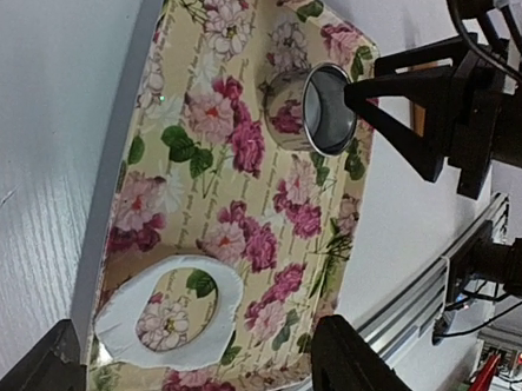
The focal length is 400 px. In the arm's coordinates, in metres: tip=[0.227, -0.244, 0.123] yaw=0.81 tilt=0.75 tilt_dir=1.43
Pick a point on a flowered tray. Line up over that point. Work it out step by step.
Flowered tray: at (207, 185)
Where the gripper would land: (58, 233)
Offset right in the image ~ 0.090 m
Offset up in the image ~ 0.018 m
Image right, in the arm's axes = (cos(yaw), sin(yaw)) = (cos(0.81), sin(0.81)) = (0.689, 0.724)
Image up, in the arm's axes = (-sin(yaw), cos(yaw)) = (-0.724, 0.689)
Move = offset right * image right + offset up * image up = 0.090 * (0.689, 0.724) + 0.018 * (-0.724, 0.689) = (0.049, 0.078) m
Goal = tip + move = (0.227, -0.244) + (0.049, 0.078) = (0.276, -0.166) m
Length of the move = sqrt(0.049**2 + 0.078**2) = 0.092 m
Lined up before the move (within 0.02 m)? 0.092 >= 0.02, so no
